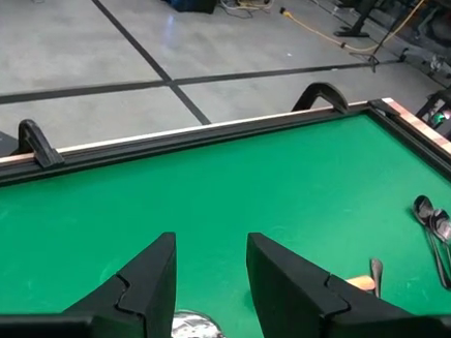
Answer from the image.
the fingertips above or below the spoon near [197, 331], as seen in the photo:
Above.
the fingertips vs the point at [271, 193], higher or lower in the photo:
Lower.
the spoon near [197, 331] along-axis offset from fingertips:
14.5 cm.
